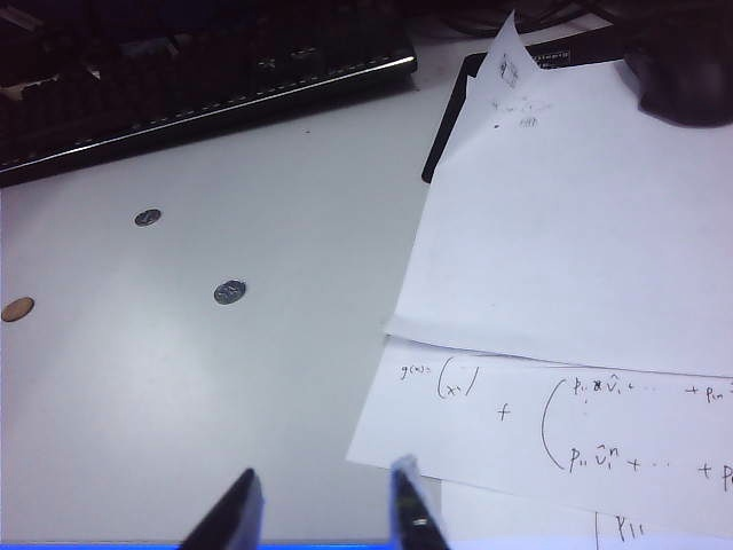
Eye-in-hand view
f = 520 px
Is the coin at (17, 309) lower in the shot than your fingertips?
No.

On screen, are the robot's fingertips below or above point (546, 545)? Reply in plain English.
In the photo, the robot's fingertips are above point (546, 545).

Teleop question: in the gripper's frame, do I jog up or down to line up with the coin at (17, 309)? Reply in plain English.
The gripper should go down.

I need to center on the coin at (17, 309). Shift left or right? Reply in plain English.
I'm going with left.

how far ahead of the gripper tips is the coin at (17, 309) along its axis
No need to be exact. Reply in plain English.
That'd be 8 in.

